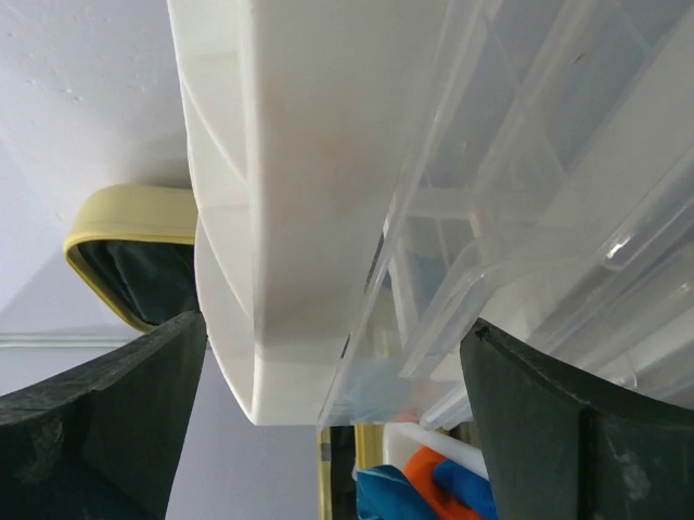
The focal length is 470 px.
Distance of pixel <300, 483> from the lens? -> About 1.070m from the camera.
what depth is pixel <77, 333> at -> Depth: 1.055m.
what is distance of pixel <0, 375> to the camera -> The depth is 1.021m.
